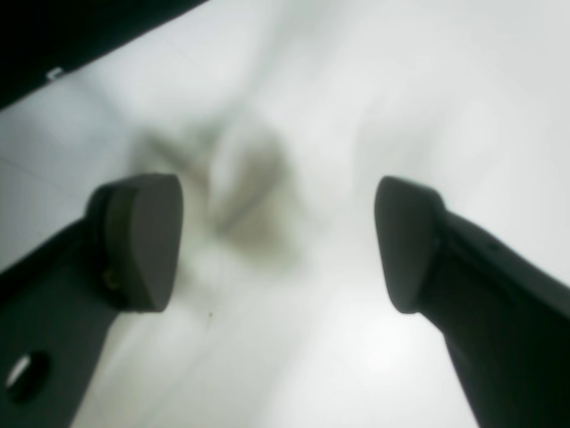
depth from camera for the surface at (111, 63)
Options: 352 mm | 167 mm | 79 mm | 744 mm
167 mm

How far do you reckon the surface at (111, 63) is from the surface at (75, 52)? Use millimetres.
16 mm

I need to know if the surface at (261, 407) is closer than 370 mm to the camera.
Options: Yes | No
Yes

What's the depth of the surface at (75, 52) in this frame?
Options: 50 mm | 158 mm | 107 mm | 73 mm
158 mm

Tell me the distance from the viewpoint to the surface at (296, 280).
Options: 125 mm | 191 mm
191 mm

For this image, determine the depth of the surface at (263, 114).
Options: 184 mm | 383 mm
184 mm

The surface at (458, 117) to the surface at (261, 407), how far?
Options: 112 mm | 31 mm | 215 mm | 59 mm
215 mm

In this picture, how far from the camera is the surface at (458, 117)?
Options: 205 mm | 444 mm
205 mm

